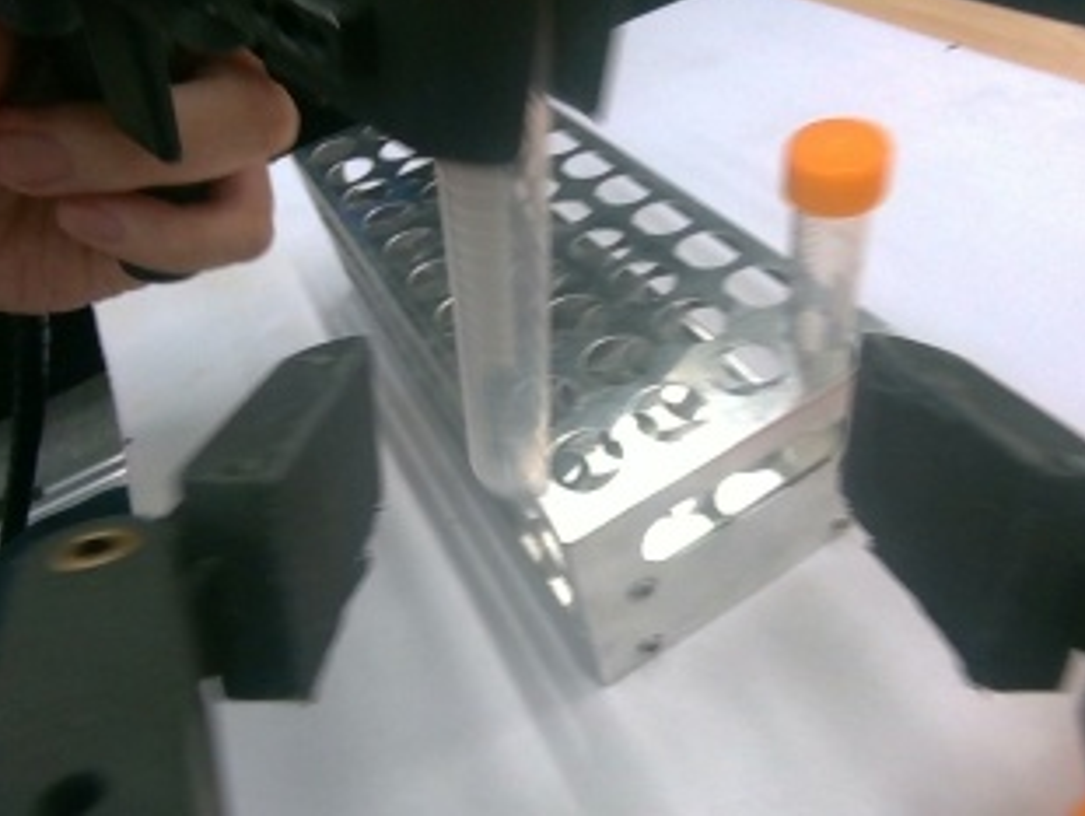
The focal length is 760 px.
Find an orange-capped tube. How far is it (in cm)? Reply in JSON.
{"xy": [841, 152], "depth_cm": 15.3}
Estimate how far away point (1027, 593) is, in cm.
7.5
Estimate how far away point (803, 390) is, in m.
0.18
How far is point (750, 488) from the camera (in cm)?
19.8
